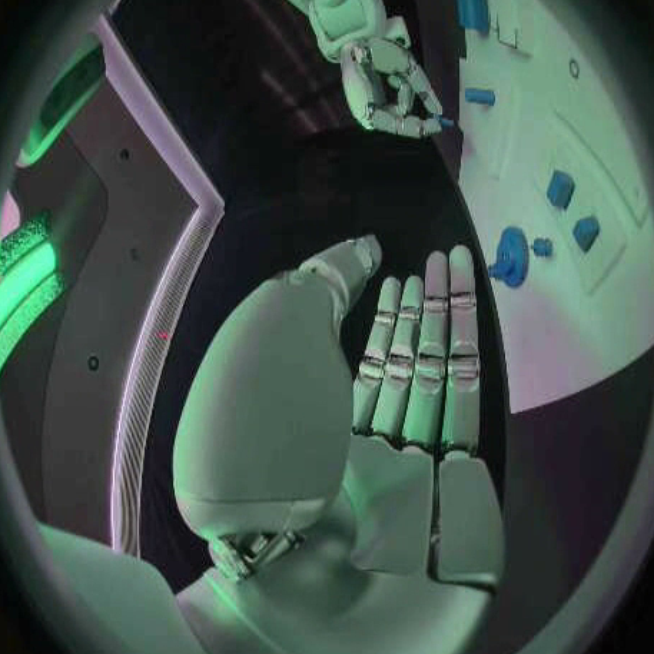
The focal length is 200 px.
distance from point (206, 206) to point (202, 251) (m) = 0.35
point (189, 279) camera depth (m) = 1.41
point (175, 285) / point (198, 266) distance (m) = 0.25
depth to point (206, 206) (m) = 1.47
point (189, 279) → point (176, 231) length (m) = 0.37
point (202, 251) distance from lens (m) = 1.48
